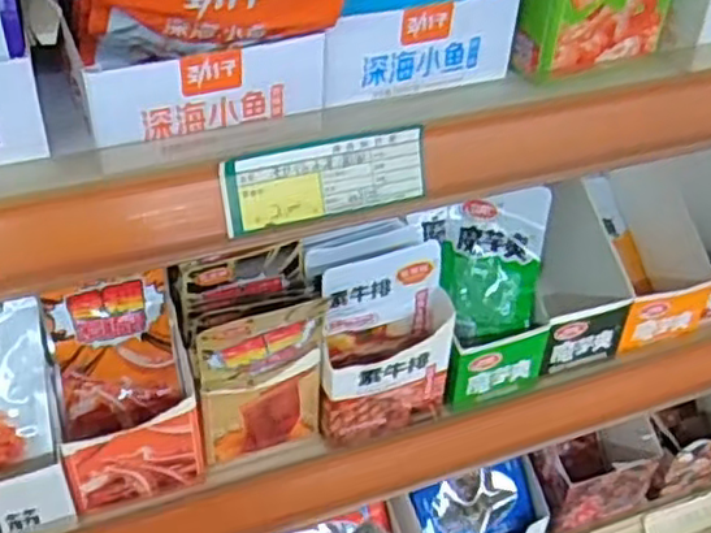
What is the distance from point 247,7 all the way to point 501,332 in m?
0.332

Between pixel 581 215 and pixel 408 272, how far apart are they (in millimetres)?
182

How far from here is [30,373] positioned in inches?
20.33

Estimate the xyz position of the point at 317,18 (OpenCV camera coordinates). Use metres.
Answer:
(-0.017, -0.108, 0.372)

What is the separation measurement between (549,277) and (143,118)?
0.420 metres

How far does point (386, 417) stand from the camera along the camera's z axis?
58.2cm

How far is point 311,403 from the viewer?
0.566 m

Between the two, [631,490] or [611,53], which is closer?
[611,53]

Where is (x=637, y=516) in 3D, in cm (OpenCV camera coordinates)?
(27.9, 24.8, 85.9)

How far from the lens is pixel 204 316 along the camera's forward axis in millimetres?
489

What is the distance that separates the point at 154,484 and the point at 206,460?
0.121ft

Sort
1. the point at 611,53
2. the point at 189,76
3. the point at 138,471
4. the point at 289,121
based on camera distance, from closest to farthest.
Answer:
the point at 189,76 < the point at 289,121 < the point at 611,53 < the point at 138,471

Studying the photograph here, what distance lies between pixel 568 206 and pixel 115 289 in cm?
35.1

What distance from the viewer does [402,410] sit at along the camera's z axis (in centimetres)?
58.3

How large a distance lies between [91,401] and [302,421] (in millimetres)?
139

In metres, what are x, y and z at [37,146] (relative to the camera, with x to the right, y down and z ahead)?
(-0.146, -0.055, 0.384)

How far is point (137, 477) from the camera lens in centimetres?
52.3

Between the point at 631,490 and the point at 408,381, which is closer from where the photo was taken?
the point at 408,381

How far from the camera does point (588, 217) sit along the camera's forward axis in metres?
0.653

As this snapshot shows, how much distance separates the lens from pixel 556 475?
2.602 ft

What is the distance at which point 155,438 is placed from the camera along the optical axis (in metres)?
0.505

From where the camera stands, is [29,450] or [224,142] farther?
[29,450]

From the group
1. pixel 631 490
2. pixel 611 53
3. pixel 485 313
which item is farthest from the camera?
pixel 631 490
